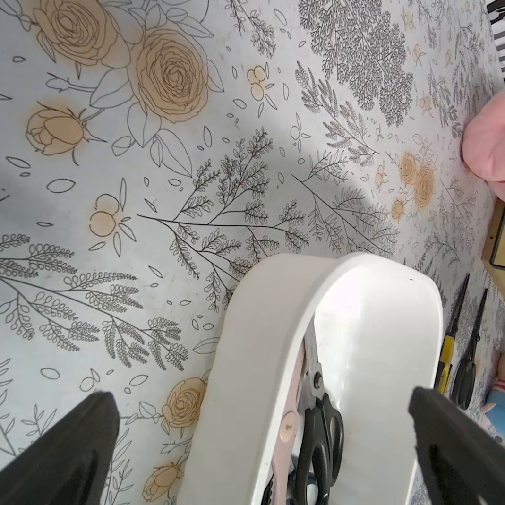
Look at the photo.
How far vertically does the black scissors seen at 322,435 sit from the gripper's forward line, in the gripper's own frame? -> 131 mm down
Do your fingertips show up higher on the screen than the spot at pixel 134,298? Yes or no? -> no
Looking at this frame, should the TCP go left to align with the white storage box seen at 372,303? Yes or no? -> no
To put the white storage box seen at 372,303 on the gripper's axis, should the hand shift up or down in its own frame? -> down
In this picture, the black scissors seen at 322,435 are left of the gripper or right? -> right
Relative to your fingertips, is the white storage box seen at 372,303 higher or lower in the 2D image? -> higher
